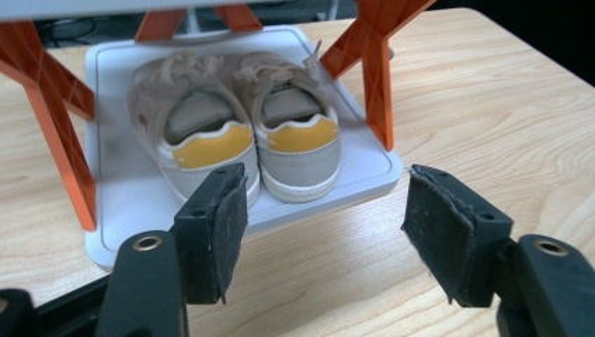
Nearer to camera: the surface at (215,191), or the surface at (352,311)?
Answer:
the surface at (215,191)
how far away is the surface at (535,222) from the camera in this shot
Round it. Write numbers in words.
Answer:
ten inches
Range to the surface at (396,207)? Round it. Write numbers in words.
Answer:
ten inches
